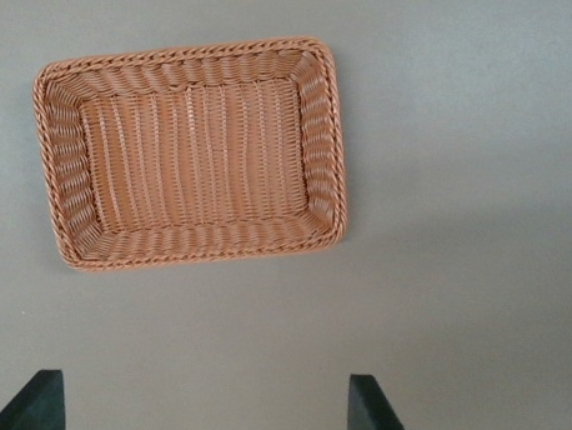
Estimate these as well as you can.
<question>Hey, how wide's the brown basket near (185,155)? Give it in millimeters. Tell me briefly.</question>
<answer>Measured across, the brown basket near (185,155) comes to 241mm.</answer>
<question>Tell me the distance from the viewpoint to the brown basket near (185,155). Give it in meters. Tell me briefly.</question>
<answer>Relative to the camera, the brown basket near (185,155) sits at a depth of 0.614m.</answer>
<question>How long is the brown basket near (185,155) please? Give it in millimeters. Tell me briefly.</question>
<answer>The length of the brown basket near (185,155) is about 344mm.</answer>
